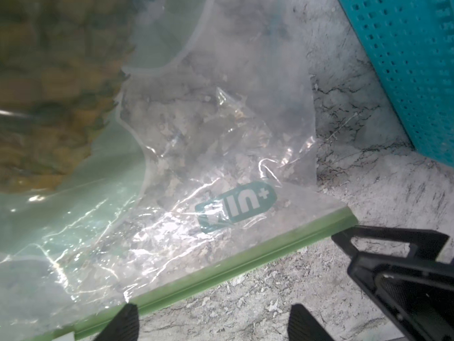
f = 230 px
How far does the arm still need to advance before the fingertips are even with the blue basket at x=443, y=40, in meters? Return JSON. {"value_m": 0.139}
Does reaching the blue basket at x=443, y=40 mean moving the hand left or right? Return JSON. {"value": "right"}
